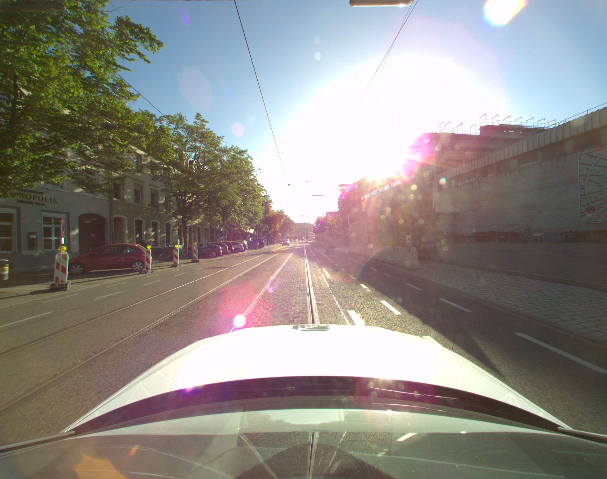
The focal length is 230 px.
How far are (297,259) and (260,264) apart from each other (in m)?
3.52

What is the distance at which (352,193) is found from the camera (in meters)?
78.0

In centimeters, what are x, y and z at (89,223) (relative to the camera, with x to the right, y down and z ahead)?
(-1535, -98, 1595)

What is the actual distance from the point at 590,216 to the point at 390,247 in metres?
22.4

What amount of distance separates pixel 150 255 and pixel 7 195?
5419mm

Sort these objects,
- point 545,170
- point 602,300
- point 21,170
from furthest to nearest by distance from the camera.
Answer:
1. point 545,170
2. point 21,170
3. point 602,300

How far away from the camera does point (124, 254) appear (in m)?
12.2

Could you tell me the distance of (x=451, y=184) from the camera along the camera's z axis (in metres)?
36.5

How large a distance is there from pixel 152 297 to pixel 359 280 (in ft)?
20.7

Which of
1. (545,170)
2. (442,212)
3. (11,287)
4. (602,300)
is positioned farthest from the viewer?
(442,212)

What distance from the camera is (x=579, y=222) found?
21.5m

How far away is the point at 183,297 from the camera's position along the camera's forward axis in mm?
6256

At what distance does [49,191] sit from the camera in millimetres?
13313

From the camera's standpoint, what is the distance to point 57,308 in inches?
226

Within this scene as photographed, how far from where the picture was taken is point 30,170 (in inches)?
287

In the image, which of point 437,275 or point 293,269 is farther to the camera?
point 293,269

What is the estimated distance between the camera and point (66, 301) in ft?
20.9

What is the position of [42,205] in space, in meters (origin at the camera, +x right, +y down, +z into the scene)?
(-15.07, -1.83, 12.89)

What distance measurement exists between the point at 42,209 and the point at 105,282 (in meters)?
8.06

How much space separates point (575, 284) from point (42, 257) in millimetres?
23044

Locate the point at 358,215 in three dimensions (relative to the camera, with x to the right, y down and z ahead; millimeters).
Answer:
(16055, -6895, 71347)

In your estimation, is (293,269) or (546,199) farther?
(546,199)

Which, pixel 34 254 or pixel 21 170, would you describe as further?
pixel 34 254
